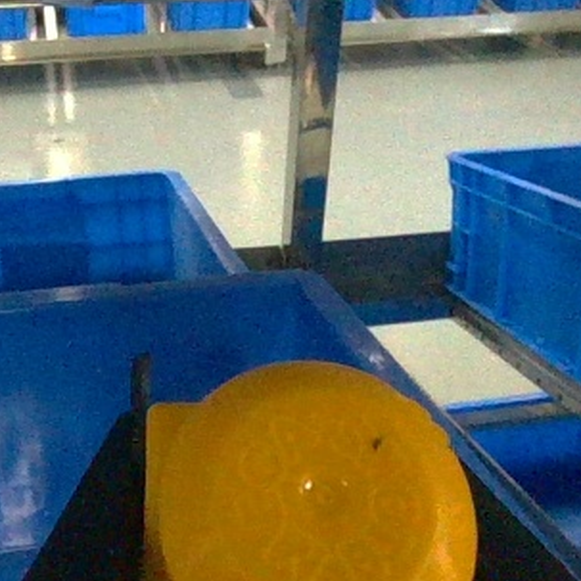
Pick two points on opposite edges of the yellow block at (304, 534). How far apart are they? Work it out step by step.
Real span ≈ 2.9 cm
Edges: (144, 534), (476, 534)
Span in the image = 476 − 144 = 332 px
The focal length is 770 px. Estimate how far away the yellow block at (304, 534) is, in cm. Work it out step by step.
Depth = focal length × real span / span in the image = 770 × 2.9 / 332 = 6.7 cm
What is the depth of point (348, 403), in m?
0.068
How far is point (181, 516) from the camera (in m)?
0.066
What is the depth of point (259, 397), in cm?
7.0
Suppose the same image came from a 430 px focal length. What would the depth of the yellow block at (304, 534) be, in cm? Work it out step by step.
Depth = focal length × real span / span in the image = 430 × 2.9 / 332 = 3.8 cm
